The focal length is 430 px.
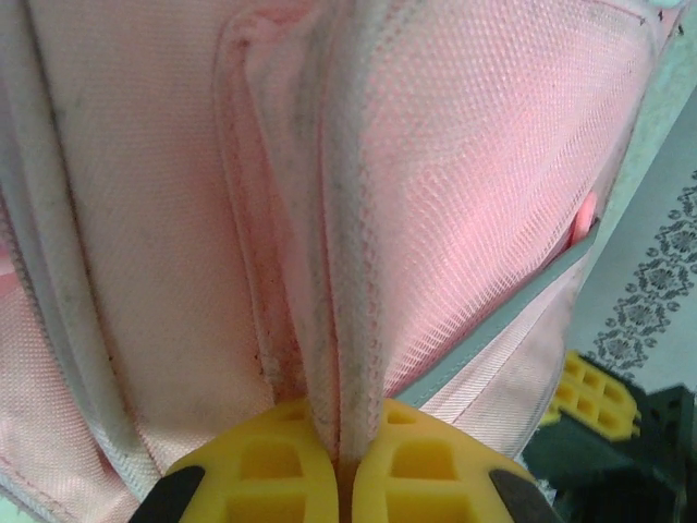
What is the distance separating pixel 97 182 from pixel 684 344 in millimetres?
743

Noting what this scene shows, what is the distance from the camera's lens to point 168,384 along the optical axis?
9.5cm

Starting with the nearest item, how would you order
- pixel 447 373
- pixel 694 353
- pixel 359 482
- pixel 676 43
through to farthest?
pixel 359 482
pixel 447 373
pixel 676 43
pixel 694 353

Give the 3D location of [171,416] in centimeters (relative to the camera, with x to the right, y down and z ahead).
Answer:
(-3.9, 3.5, 9.8)

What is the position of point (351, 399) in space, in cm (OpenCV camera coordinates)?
(0.2, 2.1, 6.8)

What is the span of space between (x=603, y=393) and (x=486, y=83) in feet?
0.697

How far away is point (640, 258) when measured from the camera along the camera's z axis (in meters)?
0.630

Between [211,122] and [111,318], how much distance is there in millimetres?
45

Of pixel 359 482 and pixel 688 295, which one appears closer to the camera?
pixel 359 482

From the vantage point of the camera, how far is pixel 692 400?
0.238 m

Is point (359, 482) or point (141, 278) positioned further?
point (141, 278)

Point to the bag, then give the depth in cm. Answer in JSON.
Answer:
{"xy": [131, 218], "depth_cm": 8.1}

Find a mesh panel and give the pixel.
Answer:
(490, 174)

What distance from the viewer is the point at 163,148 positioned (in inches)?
3.14

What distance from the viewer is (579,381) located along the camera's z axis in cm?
22.7

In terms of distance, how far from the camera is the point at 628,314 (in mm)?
635

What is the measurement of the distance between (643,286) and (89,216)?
0.737m

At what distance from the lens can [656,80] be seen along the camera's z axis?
437 mm

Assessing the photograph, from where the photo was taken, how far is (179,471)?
63 millimetres
